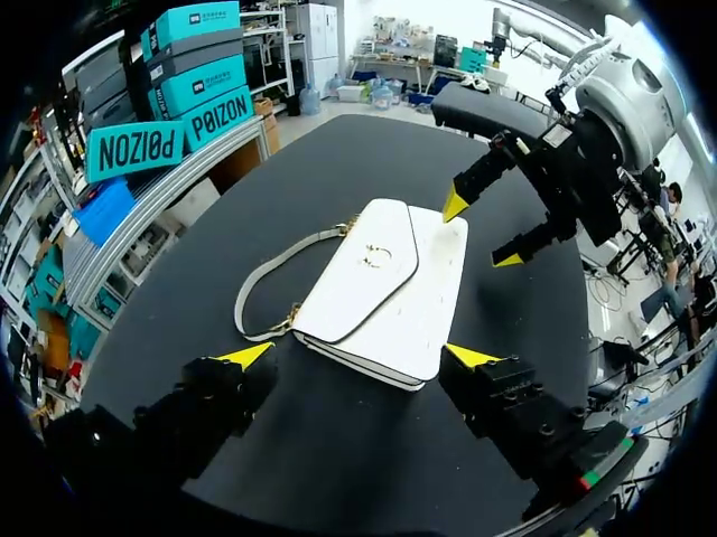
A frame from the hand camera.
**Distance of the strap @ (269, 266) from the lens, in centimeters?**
About 30.3 cm.

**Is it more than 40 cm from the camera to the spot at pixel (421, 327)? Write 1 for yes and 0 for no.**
0

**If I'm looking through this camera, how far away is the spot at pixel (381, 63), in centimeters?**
About 328.0 cm.

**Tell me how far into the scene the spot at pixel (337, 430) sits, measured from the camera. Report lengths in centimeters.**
About 18.8 cm.

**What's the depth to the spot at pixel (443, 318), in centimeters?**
About 20.3 cm.

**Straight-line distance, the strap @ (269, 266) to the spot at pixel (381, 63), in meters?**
About 4.944 m.

